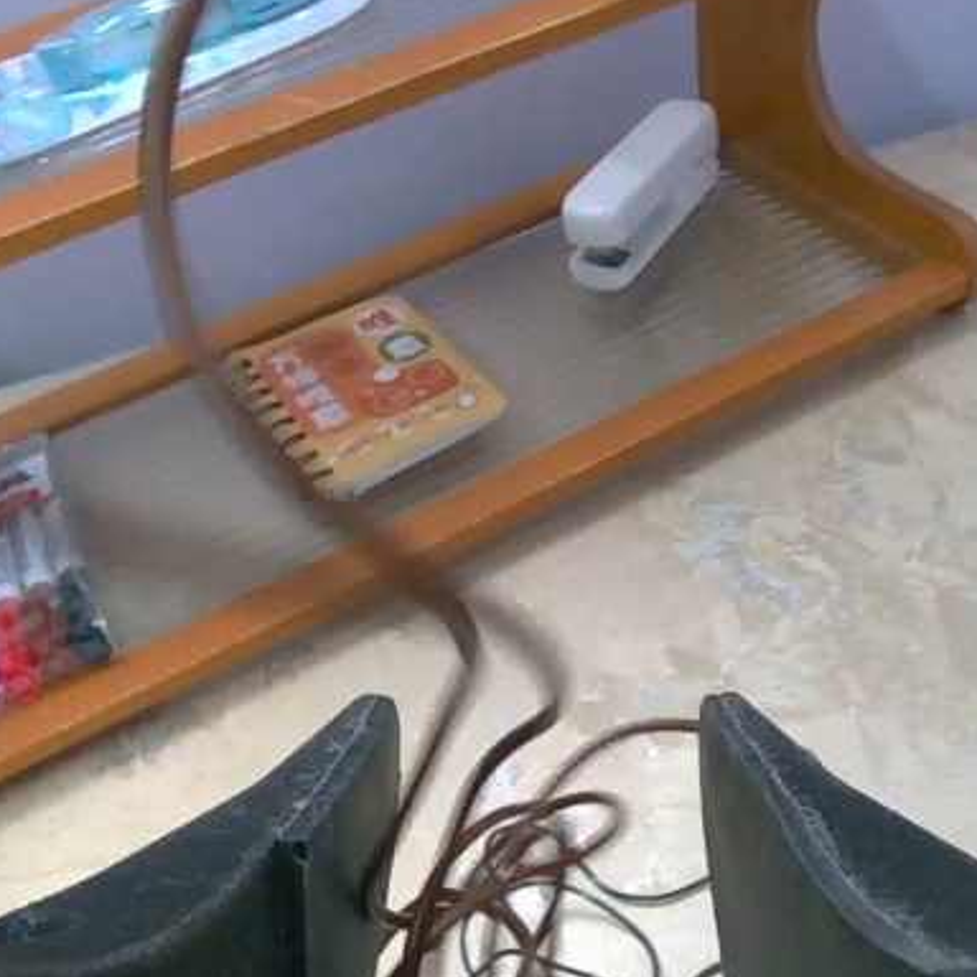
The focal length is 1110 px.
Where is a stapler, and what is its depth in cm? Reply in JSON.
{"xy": [639, 189], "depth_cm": 45.9}
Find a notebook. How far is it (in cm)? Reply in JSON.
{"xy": [367, 395], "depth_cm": 43.4}
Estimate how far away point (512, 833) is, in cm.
33.3
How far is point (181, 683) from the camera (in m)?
0.364
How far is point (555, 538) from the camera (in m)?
0.409
